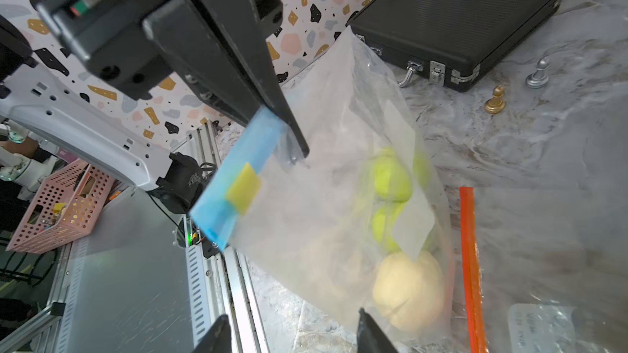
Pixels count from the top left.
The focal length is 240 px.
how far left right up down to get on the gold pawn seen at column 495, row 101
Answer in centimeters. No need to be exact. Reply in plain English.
Move 30 cm to the right and 4 cm up.
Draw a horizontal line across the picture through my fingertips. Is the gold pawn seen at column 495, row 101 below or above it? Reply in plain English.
In the picture, the gold pawn seen at column 495, row 101 is above the fingertips.
